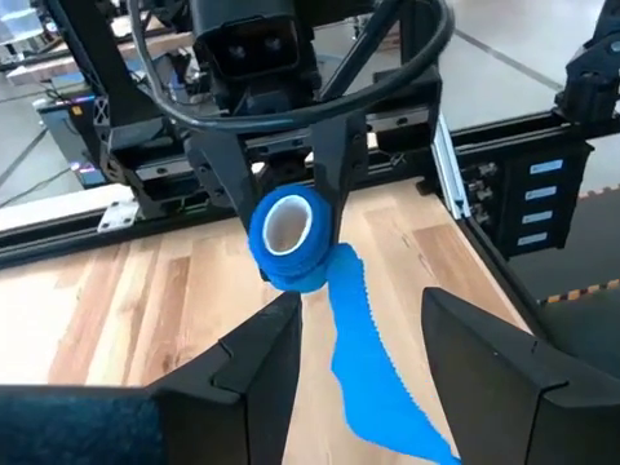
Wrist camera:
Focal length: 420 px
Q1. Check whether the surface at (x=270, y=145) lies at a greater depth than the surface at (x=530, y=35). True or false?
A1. False.

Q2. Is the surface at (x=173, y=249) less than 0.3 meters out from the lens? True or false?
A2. False.

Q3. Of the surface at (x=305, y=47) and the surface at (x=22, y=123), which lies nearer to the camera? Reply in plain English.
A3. Checking the surface at (x=305, y=47) against the surface at (x=22, y=123), the one with less depth is the surface at (x=305, y=47).

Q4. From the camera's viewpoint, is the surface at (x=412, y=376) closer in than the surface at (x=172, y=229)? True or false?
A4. True.

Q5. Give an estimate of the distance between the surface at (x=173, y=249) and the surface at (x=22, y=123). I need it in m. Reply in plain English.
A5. The real-world distance between the surface at (x=173, y=249) and the surface at (x=22, y=123) is approximately 4.074 meters.

